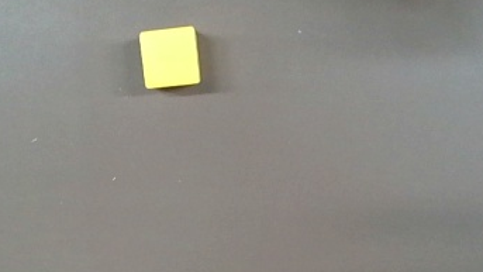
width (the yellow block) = 49 mm
